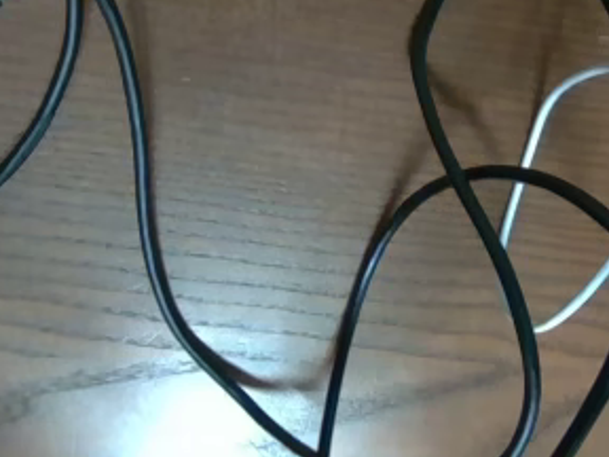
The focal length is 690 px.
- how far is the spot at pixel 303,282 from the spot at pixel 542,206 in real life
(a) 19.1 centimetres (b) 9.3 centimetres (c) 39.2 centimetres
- (b) 9.3 centimetres
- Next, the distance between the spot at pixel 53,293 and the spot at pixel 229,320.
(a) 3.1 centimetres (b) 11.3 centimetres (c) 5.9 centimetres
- (c) 5.9 centimetres
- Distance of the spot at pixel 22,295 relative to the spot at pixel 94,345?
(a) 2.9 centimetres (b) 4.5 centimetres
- (a) 2.9 centimetres
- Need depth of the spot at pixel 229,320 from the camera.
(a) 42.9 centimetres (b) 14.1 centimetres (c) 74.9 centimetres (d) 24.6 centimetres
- (d) 24.6 centimetres
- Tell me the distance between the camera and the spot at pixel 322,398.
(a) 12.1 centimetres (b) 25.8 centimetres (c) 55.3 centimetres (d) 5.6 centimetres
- (b) 25.8 centimetres
